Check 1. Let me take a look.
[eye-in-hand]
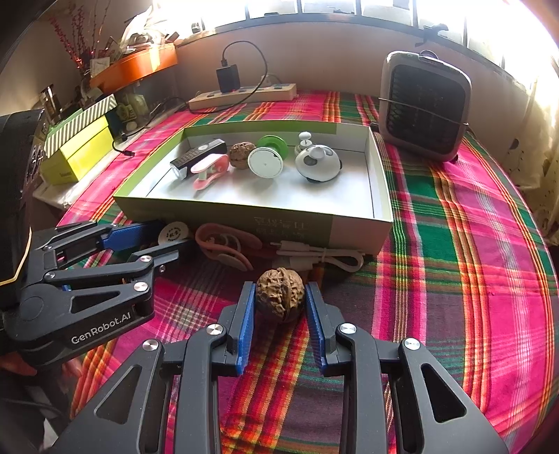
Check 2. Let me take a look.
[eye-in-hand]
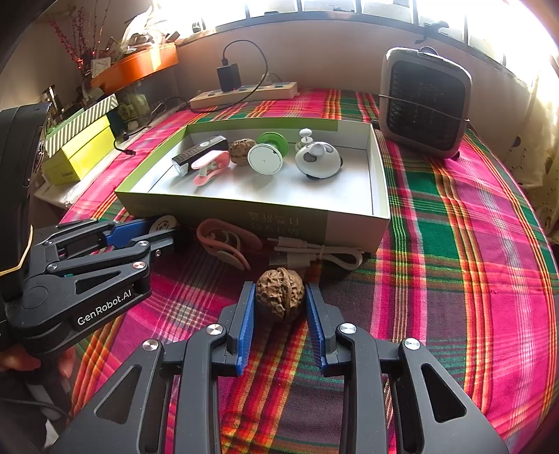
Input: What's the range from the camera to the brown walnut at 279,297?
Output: 104mm.
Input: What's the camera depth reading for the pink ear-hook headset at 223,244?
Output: 136mm.
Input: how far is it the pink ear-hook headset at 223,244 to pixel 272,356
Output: 75mm.
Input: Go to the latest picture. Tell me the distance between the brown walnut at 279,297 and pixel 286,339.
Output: 28mm.
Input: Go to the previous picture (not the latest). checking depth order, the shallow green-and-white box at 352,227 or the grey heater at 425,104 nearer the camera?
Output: The shallow green-and-white box.
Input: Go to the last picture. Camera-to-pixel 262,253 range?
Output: 148mm.
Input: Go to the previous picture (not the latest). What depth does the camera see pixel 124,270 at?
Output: 90mm.
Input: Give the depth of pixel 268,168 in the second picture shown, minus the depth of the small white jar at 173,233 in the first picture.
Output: 49mm.
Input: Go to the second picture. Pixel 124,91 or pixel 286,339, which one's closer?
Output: Pixel 286,339.
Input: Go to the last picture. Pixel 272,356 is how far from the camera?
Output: 104mm.
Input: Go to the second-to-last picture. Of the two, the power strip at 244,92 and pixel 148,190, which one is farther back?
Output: The power strip at 244,92.
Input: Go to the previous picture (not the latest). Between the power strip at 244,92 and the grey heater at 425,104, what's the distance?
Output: 360mm.
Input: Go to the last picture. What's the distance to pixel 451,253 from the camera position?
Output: 127mm.
